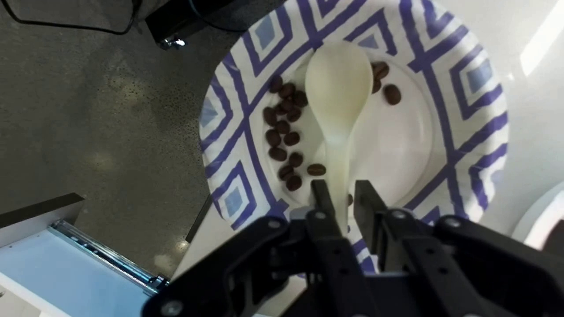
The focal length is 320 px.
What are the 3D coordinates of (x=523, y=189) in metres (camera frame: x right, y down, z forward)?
(0.134, 0.016, 0.181)

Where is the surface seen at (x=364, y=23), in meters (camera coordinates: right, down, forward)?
(0.038, -0.065, 0.152)

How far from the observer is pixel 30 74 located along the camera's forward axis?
3.635 ft

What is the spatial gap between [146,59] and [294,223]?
1074 millimetres

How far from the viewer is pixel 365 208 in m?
0.151

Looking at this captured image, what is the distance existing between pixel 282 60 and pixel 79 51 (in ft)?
3.831

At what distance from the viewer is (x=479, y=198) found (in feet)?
0.523

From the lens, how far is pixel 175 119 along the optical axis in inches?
41.75

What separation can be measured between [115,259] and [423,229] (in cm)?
39.7

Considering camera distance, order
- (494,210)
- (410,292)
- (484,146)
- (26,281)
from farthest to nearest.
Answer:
(26,281) → (494,210) → (484,146) → (410,292)

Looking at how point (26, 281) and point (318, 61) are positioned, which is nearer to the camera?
point (318, 61)

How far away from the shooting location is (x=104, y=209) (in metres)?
1.159

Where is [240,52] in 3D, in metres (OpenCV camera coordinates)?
(-0.021, -0.052, 0.156)

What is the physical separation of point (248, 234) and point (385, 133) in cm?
11.0

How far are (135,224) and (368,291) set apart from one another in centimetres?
121.9

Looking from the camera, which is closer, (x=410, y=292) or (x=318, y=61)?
(x=410, y=292)

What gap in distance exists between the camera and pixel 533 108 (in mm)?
175

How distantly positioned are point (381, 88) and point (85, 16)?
1.187 m

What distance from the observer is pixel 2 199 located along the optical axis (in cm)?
121.0

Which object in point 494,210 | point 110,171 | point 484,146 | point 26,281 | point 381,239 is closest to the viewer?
point 381,239

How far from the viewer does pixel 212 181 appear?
0.169 m

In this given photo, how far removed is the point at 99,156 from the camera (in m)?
1.125

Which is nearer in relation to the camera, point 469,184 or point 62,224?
point 469,184
